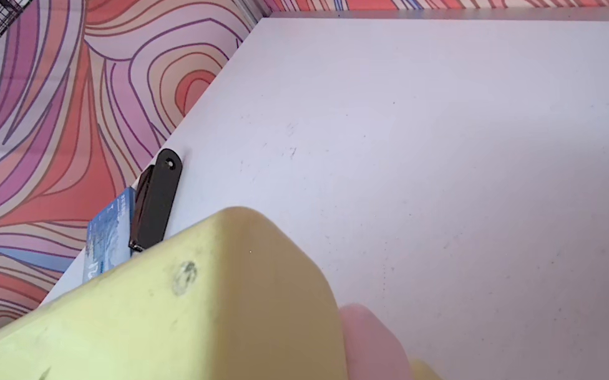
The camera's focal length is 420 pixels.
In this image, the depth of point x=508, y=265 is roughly 309 mm.
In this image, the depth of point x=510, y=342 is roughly 280 mm.
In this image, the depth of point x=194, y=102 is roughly 810 mm.
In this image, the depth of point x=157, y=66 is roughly 750 mm.
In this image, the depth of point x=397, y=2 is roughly 580 mm.
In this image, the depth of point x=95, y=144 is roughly 716 mm.
